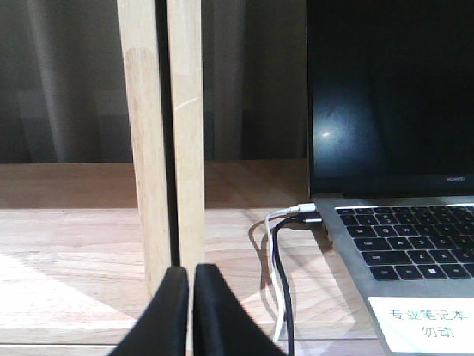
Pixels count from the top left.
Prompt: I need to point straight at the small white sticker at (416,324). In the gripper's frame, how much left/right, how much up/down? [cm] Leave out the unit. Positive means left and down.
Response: -16.1, 12.9

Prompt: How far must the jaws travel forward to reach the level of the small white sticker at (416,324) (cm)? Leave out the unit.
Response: 14.4

